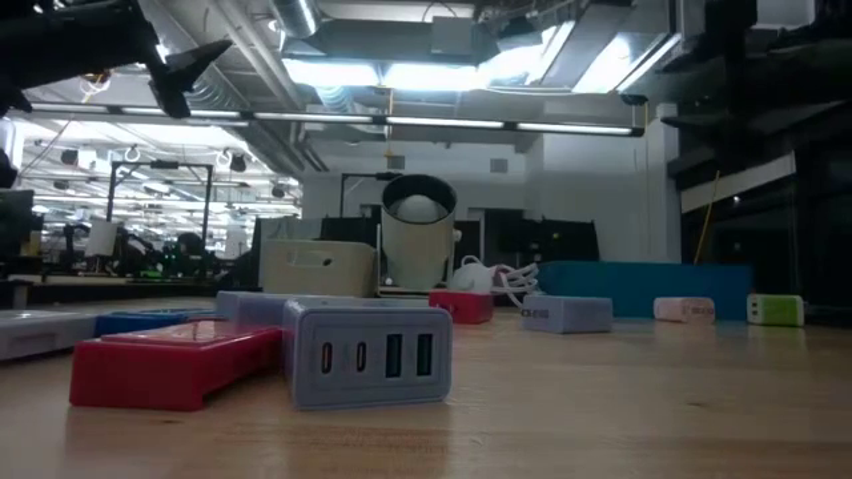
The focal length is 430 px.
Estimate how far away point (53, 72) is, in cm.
39.7
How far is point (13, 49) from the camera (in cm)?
37.1
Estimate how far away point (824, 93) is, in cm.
39.8
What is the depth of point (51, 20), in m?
0.386
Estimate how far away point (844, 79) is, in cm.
38.0
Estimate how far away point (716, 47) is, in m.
0.455
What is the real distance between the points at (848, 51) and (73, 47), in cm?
68.7
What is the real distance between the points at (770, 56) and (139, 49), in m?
0.623
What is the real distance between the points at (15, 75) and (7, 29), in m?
0.036
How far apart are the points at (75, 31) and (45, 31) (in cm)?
2.1
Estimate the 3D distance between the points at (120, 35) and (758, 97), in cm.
62.9
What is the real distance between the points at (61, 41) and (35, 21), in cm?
2.2
